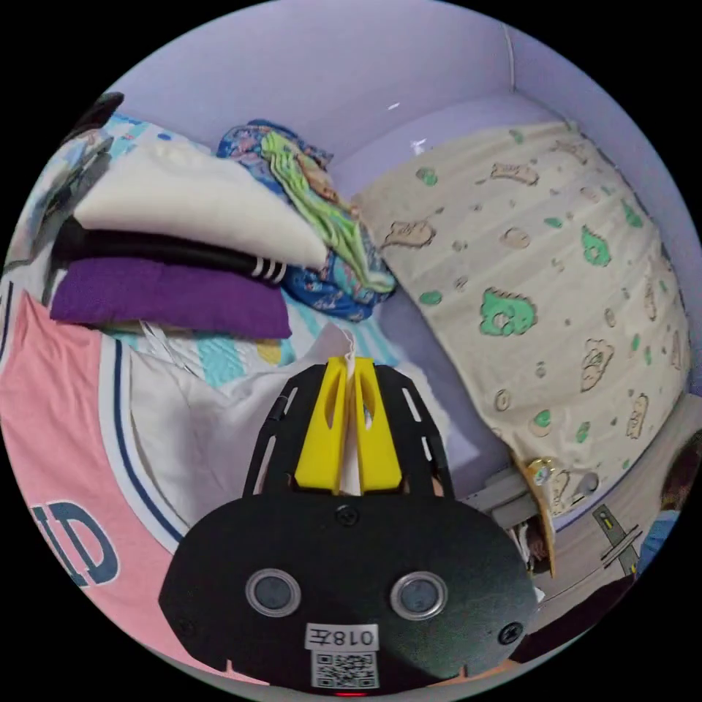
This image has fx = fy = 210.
Question: From this vantage point, how far off is point (371, 467)?
[A] 11.1 centimetres
[B] 6.5 centimetres
[C] 3.8 centimetres
[D] 18.9 centimetres
Answer: [B]

Question: Tell me the distance from the viewpoint to point (450, 264).
[A] 76.6 centimetres
[B] 525.3 centimetres
[C] 276.6 centimetres
[D] 145.6 centimetres
Answer: [A]

Question: Distance of point (310, 316) from the lens?
[A] 59.7 centimetres
[B] 40.5 centimetres
Answer: [A]

Question: Tell me if point (172, 331) is beyond 10 centimetres from the camera.
[A] No
[B] Yes
Answer: [B]

Question: Can you tell if point (325, 307) is closer to the camera than point (225, 480)?
[A] No
[B] Yes
Answer: [A]

Question: What's the range from the camera to point (398, 188)?
[A] 83.9 centimetres
[B] 18.7 centimetres
[C] 39.6 centimetres
Answer: [A]

Question: Distance between point (310, 316) and point (398, 188) please
[A] 87.3 centimetres
[B] 123.1 centimetres
Answer: [A]

